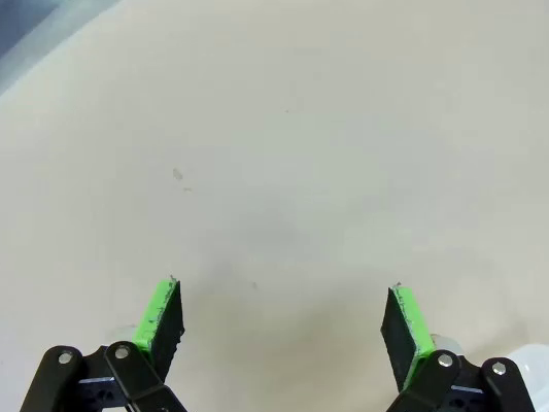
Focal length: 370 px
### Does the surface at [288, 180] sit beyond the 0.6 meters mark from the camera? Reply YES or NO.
NO

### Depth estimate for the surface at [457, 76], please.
approx. 0.235 meters

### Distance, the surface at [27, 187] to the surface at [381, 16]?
approx. 0.316 meters

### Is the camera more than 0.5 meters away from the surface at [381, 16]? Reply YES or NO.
NO

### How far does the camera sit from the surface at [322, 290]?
approx. 0.235 meters

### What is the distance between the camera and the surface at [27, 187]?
approx. 0.269 meters

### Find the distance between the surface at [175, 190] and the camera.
approx. 0.252 meters

